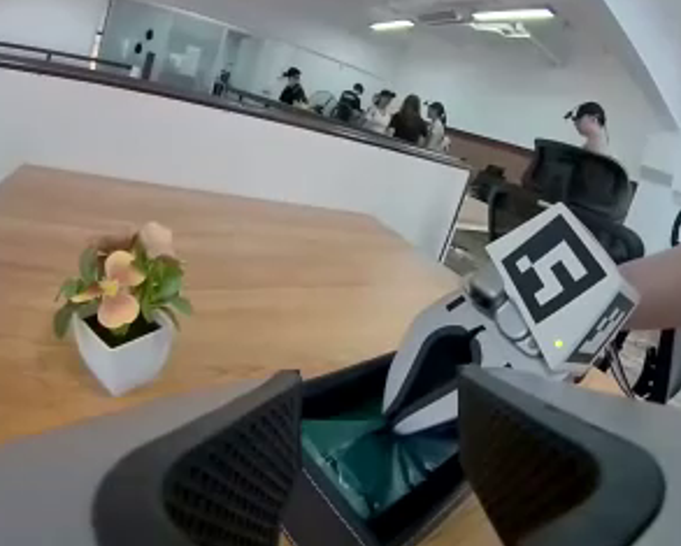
| camera distance difference pixel (600, 77) vs pixel (593, 191) (m) | 2.5 |
| farther from lens, pixel (82, 24) or pixel (366, 26) | pixel (366, 26) |
| sensor-to-pixel (96, 414) distance (m) | 0.3 |
| front-most of pixel (203, 38), pixel (538, 173) | pixel (538, 173) |
| line length pixel (82, 24) to pixel (538, 173) (m) | 6.2 |
